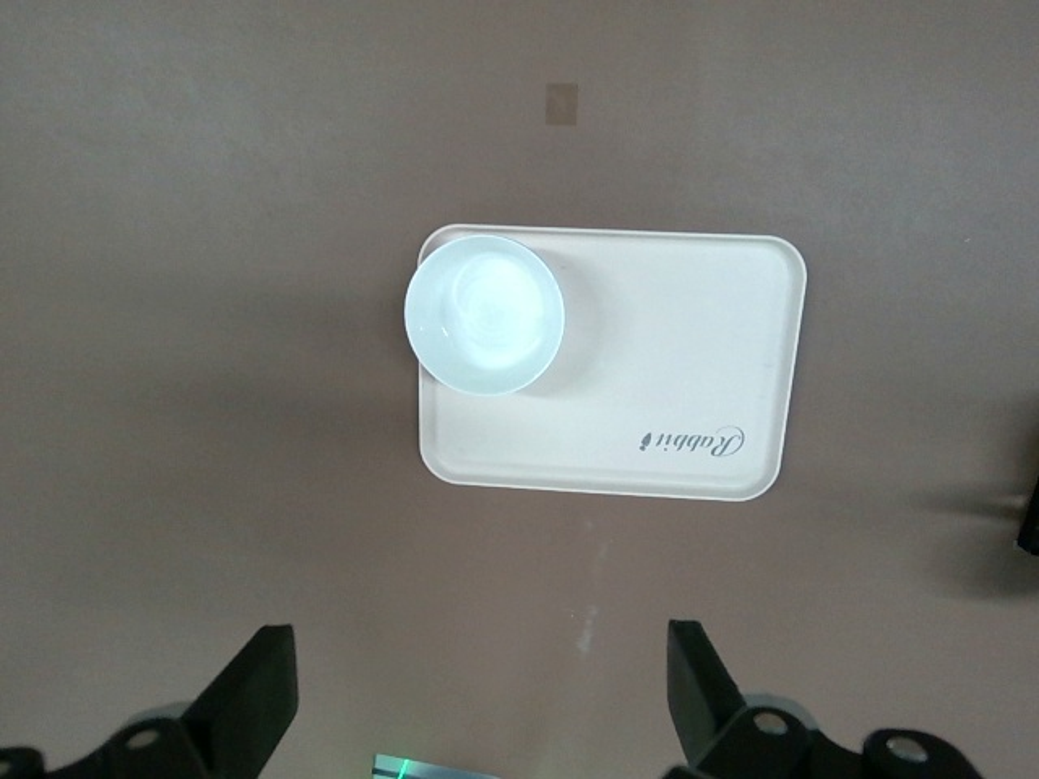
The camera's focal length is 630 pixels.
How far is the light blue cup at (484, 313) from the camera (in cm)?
47.5
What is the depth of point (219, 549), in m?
0.598
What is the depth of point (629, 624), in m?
0.584
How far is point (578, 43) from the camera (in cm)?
46.7
